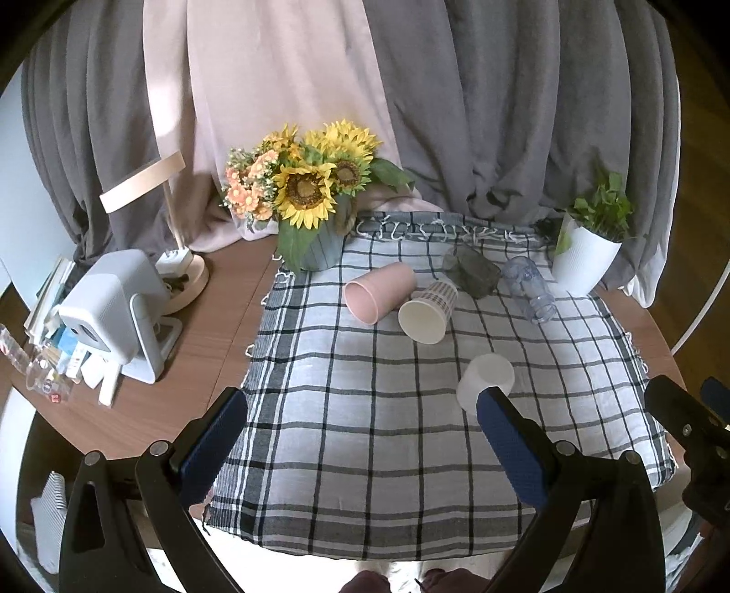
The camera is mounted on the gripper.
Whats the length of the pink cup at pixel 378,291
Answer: 11.8 cm.
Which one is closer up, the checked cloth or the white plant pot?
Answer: The checked cloth.
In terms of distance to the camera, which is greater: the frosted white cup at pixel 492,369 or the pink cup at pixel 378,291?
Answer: The pink cup.
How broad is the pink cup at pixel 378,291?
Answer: 6.5 cm.
